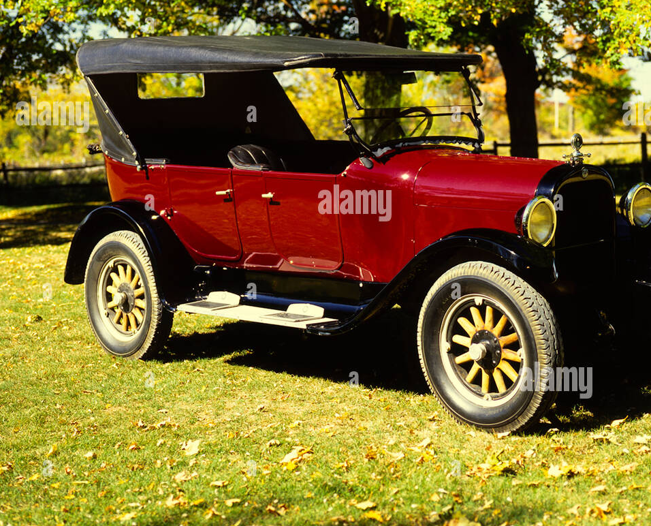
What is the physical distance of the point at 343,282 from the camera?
6393 millimetres

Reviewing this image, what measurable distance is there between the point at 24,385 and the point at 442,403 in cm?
316

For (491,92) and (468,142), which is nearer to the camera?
(468,142)

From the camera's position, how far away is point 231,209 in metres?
6.87

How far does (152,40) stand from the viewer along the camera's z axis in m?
7.34

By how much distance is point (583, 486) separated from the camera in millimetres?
4478

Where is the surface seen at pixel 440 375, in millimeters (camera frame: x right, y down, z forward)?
(701, 683, 5523)

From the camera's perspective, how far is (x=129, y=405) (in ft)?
20.3

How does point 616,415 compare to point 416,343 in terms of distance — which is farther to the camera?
point 416,343

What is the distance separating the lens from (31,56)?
65.6 feet

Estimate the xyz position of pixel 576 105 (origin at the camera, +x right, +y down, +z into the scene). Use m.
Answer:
(9.84, -6.15, 35.03)

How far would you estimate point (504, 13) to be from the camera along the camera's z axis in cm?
1298

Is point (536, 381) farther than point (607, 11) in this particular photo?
No

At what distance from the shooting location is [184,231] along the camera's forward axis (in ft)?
23.9

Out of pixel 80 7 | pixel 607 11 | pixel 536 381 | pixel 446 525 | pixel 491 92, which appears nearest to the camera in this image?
pixel 446 525

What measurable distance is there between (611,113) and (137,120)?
102 feet

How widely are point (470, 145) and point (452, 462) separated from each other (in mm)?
2723

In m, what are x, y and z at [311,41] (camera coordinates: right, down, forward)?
(-0.12, -1.84, 7.45)

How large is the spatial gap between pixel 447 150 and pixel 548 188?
123 cm

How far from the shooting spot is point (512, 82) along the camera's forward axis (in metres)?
17.3

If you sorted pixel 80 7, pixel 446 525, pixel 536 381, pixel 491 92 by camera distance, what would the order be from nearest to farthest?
1. pixel 446 525
2. pixel 536 381
3. pixel 80 7
4. pixel 491 92

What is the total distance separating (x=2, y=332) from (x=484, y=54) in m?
21.4

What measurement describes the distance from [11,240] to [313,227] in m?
11.9
